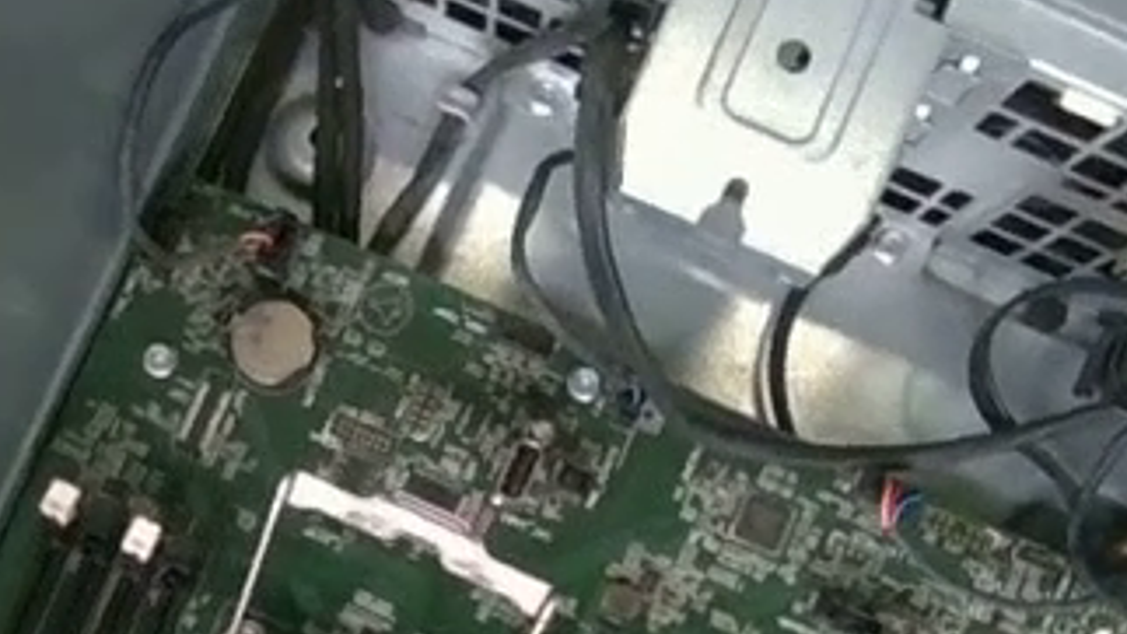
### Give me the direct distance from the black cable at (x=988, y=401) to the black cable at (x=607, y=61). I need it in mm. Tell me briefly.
It's about 122 mm.

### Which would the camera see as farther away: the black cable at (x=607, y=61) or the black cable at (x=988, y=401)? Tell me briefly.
The farther one is the black cable at (x=988, y=401).

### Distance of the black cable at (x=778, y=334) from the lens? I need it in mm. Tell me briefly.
Maybe 331 mm.

